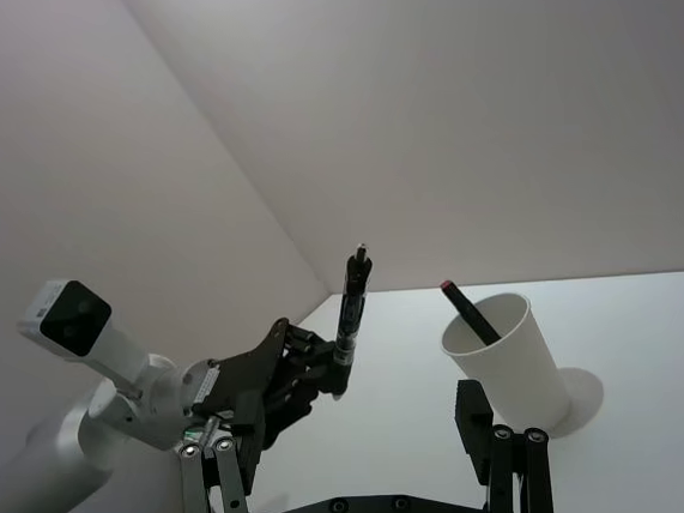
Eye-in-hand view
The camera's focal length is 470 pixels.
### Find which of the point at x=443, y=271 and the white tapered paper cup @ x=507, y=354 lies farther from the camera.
The point at x=443, y=271 lies farther out.

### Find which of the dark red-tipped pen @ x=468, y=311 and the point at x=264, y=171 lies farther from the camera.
The point at x=264, y=171 lies farther out.

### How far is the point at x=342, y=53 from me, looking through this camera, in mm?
I'd say 616 mm.

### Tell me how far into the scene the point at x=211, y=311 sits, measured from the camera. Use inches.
Looks like 35.6 in.

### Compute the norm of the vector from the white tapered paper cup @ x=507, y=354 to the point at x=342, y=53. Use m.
The distance is about 0.433 m.

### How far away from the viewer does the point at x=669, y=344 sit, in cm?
I'd estimate 46.0 cm.

